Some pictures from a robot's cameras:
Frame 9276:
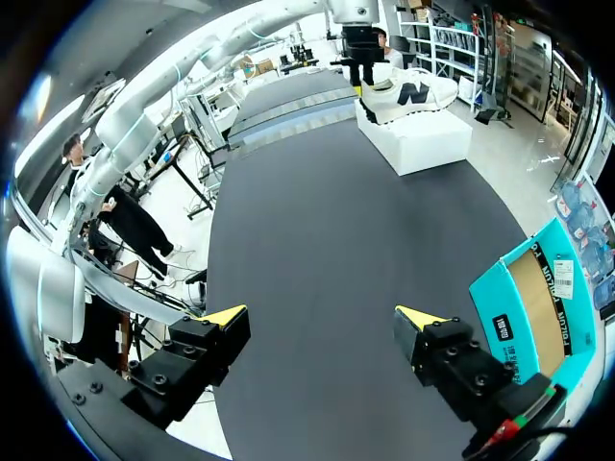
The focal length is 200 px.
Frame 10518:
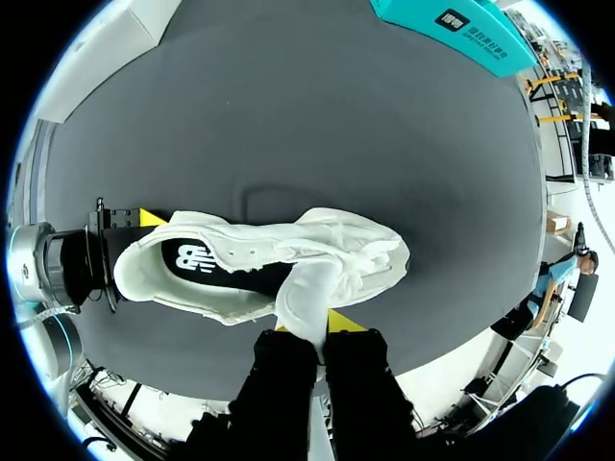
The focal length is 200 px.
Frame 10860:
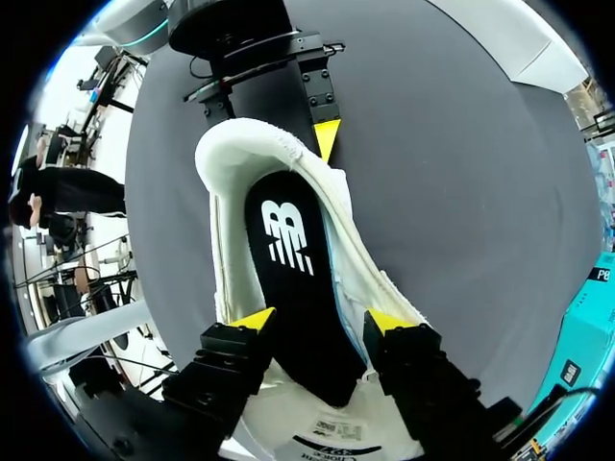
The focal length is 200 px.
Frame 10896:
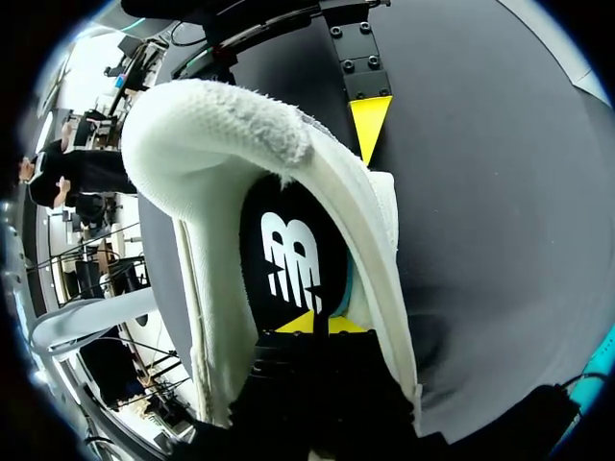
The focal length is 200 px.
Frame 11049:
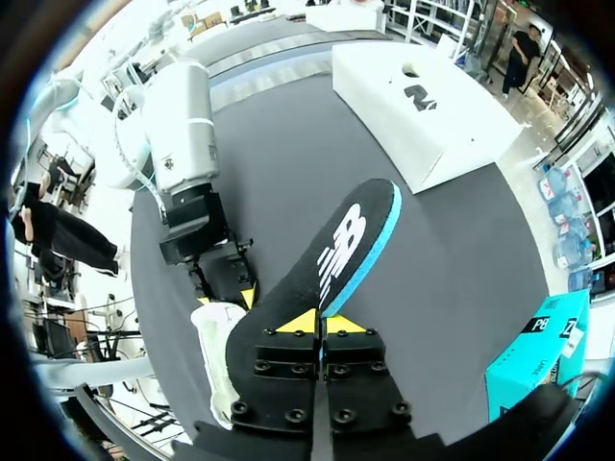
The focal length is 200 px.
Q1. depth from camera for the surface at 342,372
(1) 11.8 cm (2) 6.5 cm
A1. 2

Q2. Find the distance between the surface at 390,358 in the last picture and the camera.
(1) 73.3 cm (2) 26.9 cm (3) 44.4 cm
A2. 2

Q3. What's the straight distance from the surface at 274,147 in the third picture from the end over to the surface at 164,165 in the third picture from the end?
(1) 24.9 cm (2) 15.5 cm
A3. 1

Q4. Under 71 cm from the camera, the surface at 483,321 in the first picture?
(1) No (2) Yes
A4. 2

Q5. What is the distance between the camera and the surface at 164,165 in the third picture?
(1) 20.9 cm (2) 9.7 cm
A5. 1

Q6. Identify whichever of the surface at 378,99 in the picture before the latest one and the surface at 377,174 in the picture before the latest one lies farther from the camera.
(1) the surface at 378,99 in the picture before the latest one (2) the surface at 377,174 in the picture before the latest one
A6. 2

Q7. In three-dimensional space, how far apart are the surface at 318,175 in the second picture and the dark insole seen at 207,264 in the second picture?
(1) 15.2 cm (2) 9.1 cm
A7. 1

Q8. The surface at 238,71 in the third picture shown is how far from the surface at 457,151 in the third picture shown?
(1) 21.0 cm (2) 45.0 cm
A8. 1

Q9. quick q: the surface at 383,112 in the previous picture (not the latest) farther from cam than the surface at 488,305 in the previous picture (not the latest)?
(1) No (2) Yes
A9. 1

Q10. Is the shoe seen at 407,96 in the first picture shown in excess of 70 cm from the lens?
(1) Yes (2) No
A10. 2

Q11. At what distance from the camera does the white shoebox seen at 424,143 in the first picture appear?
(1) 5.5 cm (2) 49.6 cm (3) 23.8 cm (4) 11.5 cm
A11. 2

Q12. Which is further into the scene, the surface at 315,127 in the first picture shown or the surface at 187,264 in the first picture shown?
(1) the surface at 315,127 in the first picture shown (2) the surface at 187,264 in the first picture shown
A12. 2

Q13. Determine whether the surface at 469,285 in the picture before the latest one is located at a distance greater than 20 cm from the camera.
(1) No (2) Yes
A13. 1

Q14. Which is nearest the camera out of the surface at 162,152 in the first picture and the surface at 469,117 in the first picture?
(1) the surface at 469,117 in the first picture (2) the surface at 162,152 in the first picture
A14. 1

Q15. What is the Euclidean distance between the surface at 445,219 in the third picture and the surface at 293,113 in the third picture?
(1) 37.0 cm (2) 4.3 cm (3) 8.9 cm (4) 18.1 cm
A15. 4

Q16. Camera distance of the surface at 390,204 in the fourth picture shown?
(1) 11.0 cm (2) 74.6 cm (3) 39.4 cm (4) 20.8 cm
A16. 1

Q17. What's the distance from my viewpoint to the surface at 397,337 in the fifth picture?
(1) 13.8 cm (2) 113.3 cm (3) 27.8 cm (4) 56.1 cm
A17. 3

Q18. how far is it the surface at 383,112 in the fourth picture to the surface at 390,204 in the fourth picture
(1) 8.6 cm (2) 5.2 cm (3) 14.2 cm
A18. 2

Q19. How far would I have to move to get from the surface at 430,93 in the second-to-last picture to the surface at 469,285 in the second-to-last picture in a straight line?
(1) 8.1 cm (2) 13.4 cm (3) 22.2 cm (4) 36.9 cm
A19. 2

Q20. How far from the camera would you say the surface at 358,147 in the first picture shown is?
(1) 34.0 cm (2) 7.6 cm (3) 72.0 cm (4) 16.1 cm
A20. 3

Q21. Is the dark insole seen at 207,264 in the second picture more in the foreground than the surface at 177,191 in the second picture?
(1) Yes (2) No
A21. 1

